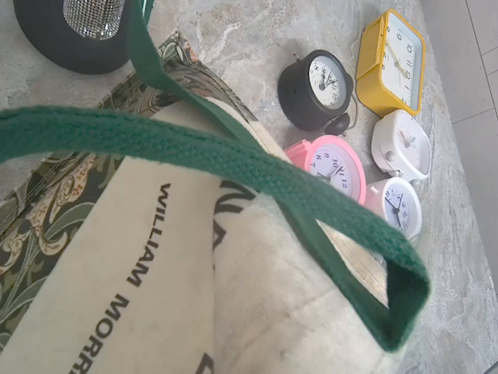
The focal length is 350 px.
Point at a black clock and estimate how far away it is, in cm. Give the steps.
Location: (313, 83)
Endpoints: (278, 86), (351, 94)
Apparent span = √((351 − 278)² + (94 − 86)²) = 73 px
Real span ≈ 9.8 cm
Distance from the camera = focal length × real span ÷ apparent span = 350 × 9.8 ÷ 73 = 47.0 cm
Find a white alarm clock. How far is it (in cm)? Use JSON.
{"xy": [401, 144], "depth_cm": 51.9}
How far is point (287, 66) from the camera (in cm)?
47.1
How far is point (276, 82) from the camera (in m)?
0.457
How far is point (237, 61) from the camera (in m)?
0.429
